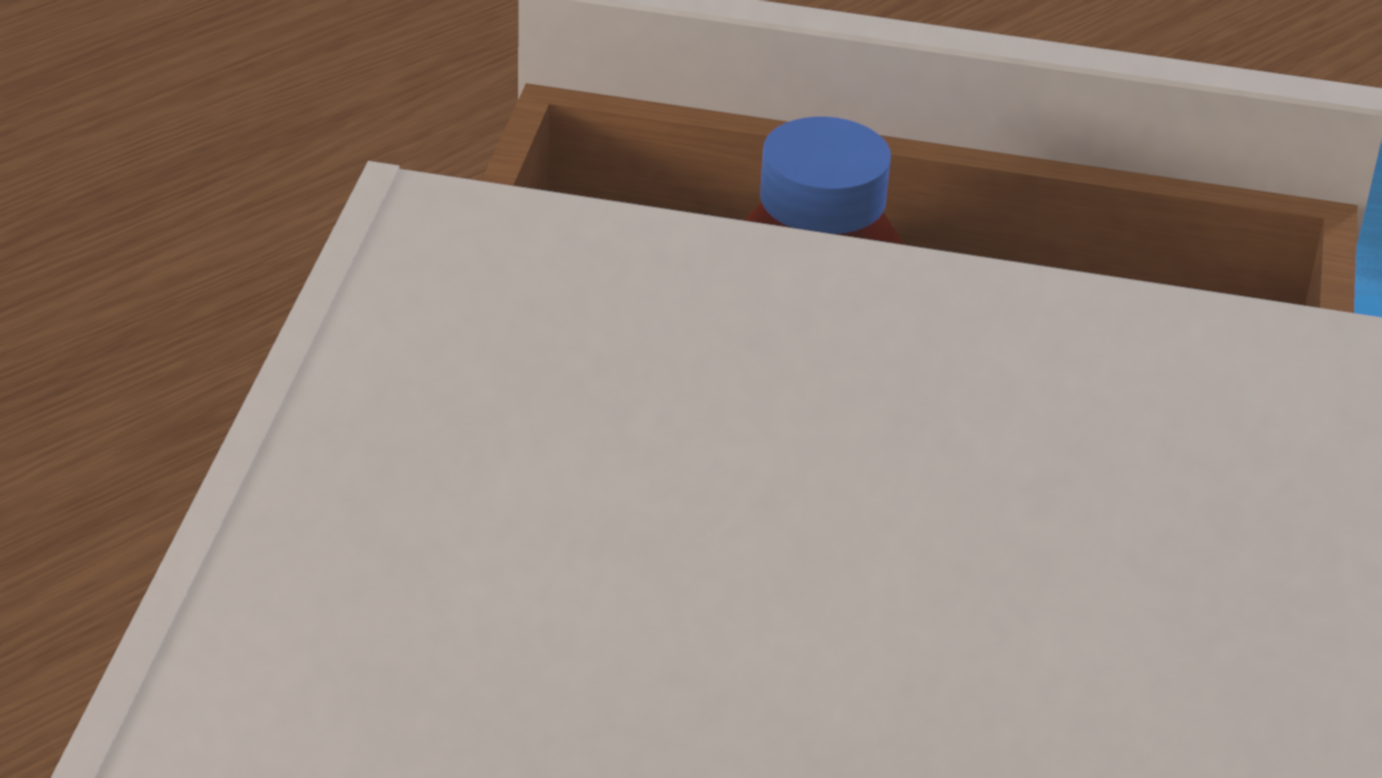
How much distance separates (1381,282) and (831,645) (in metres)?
0.677

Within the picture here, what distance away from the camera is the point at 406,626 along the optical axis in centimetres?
53.1

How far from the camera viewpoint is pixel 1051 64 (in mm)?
708

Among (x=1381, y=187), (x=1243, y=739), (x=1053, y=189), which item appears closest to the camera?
(x=1243, y=739)

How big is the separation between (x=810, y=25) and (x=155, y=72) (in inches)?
86.35

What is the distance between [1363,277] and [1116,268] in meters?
0.456

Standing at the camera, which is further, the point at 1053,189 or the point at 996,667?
the point at 1053,189

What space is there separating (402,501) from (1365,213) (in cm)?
69.6

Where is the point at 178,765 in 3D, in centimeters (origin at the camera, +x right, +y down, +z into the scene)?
(-8.9, 6.5, 50.1)

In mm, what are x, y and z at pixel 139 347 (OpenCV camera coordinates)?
(-476, -36, 2491)

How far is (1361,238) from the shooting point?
3.815 ft

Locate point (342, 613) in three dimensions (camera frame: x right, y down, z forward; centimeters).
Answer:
(-6.4, 4.1, 53.2)

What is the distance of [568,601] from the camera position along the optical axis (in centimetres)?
53.8

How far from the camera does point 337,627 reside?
530 mm

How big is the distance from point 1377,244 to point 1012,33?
1818 mm

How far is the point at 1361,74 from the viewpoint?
2920 millimetres

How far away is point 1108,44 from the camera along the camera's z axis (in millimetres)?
2943

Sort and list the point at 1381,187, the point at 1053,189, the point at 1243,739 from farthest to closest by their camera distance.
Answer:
the point at 1381,187 > the point at 1053,189 > the point at 1243,739

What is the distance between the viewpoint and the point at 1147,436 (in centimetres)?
58.3

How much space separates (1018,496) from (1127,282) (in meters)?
0.078

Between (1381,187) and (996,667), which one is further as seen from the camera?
(1381,187)

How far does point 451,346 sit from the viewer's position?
596mm
